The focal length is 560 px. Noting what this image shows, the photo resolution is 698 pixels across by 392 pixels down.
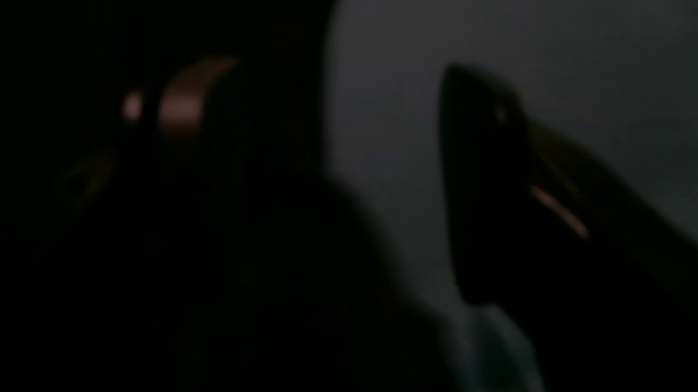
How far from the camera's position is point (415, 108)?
0.567ft

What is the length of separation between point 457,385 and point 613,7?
0.12 meters

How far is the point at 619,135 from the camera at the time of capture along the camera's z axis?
163mm

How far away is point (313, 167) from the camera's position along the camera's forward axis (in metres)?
0.17

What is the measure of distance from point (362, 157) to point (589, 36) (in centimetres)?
7.8

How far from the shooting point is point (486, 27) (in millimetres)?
172

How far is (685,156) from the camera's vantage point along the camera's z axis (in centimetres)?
16.0

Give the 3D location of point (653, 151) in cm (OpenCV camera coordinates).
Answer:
(8.7, -1.3, 16.1)

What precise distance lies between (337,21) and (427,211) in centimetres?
6.8

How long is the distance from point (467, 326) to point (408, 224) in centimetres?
3.3

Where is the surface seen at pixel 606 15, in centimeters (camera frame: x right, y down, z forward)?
(7.9, -5.5, 16.7)

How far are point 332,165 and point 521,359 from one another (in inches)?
3.01

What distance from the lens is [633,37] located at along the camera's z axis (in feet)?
0.54

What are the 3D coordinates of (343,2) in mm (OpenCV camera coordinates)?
(-2, -64, 180)

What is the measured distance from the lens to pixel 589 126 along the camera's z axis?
0.540 ft

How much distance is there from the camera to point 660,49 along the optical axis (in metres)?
0.16

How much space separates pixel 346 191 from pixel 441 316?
0.148 ft

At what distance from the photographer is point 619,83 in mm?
165
